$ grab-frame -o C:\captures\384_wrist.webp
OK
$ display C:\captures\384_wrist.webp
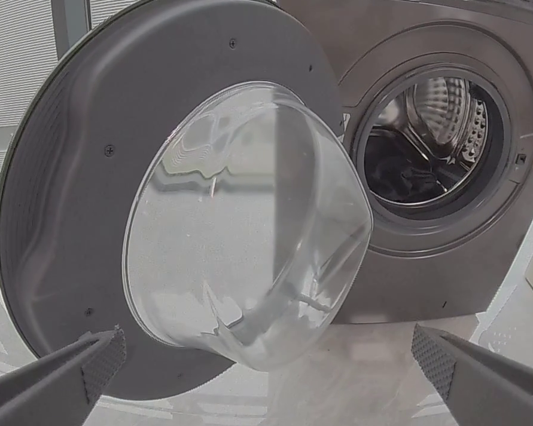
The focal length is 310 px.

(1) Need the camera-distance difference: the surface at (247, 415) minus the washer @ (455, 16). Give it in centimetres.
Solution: 19.8
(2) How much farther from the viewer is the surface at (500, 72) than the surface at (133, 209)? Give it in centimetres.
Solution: 21.1
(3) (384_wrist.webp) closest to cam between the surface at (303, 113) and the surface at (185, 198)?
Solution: surface at (185, 198)
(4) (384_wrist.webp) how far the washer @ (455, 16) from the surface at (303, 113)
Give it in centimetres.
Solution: 32.8
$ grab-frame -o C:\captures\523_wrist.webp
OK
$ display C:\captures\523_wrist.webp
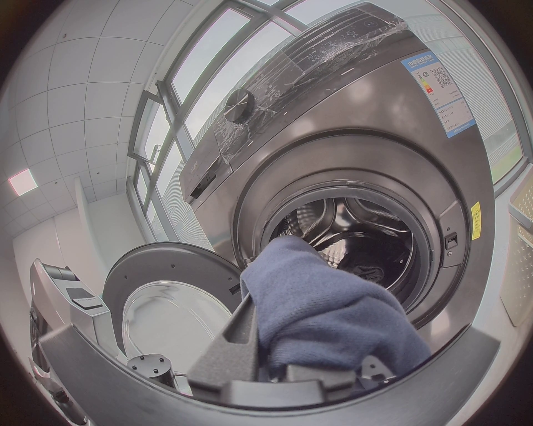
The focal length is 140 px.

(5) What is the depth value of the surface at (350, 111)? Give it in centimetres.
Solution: 13.7
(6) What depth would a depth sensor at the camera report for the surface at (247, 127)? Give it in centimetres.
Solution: 20.6
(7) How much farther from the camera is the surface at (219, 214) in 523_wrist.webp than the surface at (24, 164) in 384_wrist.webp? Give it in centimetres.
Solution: 16.8
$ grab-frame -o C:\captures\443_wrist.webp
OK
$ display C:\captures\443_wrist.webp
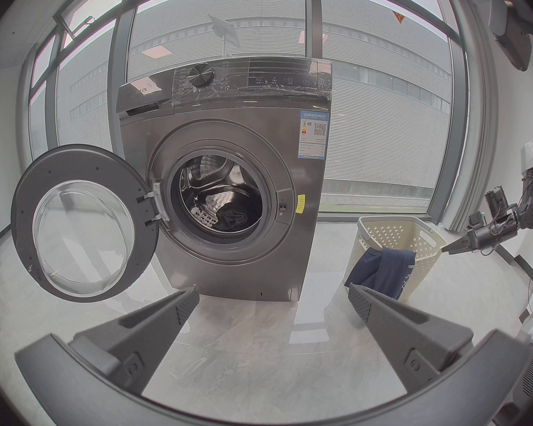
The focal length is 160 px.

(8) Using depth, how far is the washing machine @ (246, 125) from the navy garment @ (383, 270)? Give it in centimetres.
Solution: 56.7
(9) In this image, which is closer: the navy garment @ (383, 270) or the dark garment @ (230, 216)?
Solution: navy garment
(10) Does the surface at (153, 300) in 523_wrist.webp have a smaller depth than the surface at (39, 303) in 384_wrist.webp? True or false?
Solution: False.
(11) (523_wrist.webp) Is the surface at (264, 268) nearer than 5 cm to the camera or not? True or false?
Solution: False.
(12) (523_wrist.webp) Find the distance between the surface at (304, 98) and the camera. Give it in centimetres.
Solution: 15.5
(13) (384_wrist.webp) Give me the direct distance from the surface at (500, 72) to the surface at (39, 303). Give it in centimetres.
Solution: 67.4
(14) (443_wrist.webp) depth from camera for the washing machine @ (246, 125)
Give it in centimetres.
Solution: 33.9
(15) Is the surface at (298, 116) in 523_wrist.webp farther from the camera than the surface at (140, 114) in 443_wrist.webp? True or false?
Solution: False.
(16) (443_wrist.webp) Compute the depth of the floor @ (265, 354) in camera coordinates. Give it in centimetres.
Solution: 46.2
